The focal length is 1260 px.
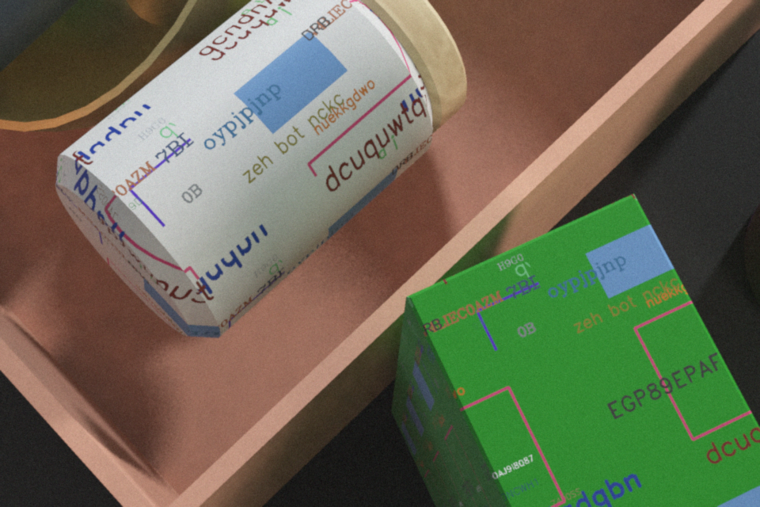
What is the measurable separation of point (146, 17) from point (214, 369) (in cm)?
13.7

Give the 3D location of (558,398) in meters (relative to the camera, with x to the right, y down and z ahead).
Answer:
(0.039, 0.031, 0.273)

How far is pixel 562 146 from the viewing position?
369 millimetres

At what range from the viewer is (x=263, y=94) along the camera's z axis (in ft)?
1.137

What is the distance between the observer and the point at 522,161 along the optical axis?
49.1 centimetres

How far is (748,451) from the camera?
27.1 cm

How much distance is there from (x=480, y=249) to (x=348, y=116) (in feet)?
0.195

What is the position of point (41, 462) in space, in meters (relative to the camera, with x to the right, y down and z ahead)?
(-0.125, 0.077, 0.463)

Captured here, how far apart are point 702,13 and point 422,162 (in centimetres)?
14.2

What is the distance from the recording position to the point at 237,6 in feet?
1.311

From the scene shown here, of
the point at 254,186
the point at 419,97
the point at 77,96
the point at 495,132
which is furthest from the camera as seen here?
the point at 495,132

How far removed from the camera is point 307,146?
34.8 cm

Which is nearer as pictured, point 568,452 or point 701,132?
point 568,452

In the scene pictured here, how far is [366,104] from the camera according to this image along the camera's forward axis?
355 mm

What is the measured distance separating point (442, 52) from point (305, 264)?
13.6cm

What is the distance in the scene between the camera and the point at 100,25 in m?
0.487

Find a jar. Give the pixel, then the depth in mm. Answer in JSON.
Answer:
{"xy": [259, 150], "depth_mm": 343}
